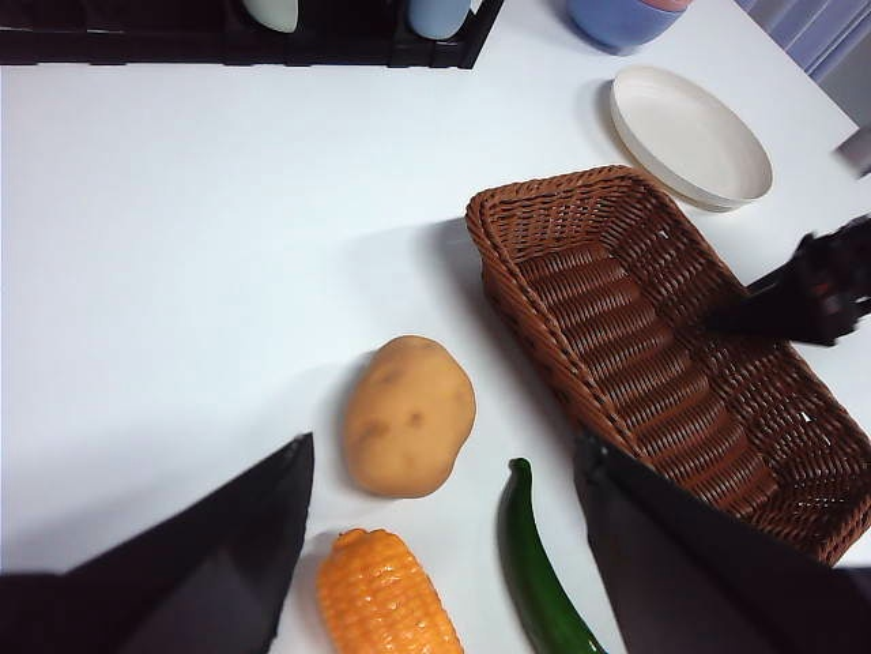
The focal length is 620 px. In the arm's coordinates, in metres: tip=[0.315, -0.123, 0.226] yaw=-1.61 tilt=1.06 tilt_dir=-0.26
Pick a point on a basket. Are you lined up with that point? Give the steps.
Basket: at (603, 278)
Where the gripper would land, going straight down: (291, 646)
Error right in the picture ≈ 0.200 m
Error up in the picture ≈ 0.266 m
Picture right, in the arm's axes = (cos(yaw), sin(yaw)) = (cos(-1.61), sin(-1.61)) = (-0.039, -0.999)
Picture up, in the arm's axes = (-sin(yaw), cos(yaw)) = (0.999, -0.039)
Move = error right × picture right + error up × picture up = 0.200 × (-0.039, -0.999) + 0.266 × (0.999, -0.039) = (0.258, -0.210) m
Goal = tip + move = (0.315, -0.123) + (0.258, -0.210) = (0.573, -0.333) m
Distance to move = √(0.258² + (-0.210)²) = 0.333 m
Lined up (within 0.02 m)? 0.333 ≥ 0.02, so no
